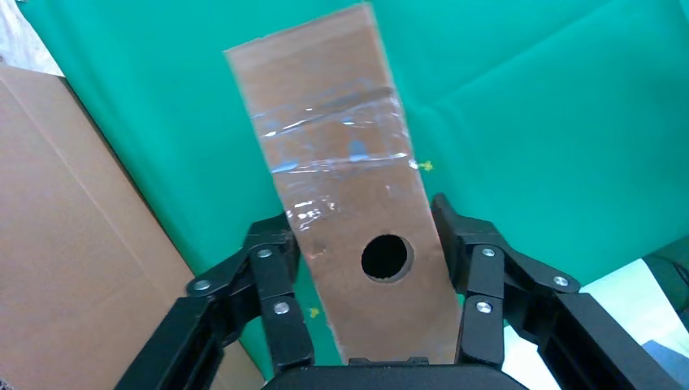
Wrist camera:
- What's the distance from my viewpoint to the spot at pixel <473, 128>?
A: 12.8 cm
B: 21.2 cm
C: 35.0 cm
D: 7.8 cm
- C
- From the spot at pixel <127, 179>, how far is the spot at pixel <513, 123>?
A: 38.5 cm
B: 16.2 cm
C: 25.0 cm
- A
- Range to the spot at pixel <643, 137>?
A: 34.8 cm
B: 21.5 cm
C: 8.2 cm
D: 13.3 cm
- A
- Checking: how far is the spot at pixel <643, 137> from the spot at pixel <609, 171>?
A: 8.2 cm
B: 4.3 cm
C: 15.4 cm
D: 2.3 cm
- B
- What's the camera's distance to the spot at pixel <155, 113>?
A: 70.3 cm
B: 34.0 cm
- B
- what is distance of the spot at pixel <127, 179> to the camera
A: 34.6 cm
B: 15.8 cm
- A
- Work out how far the spot at pixel <609, 171> is from the camera's viewpoint.
A: 59.1 cm
B: 35.6 cm
- B
- Estimate the camera's range to the spot at pixel <190, 217>.
A: 36.1 cm
B: 103.6 cm
C: 61.1 cm
- A
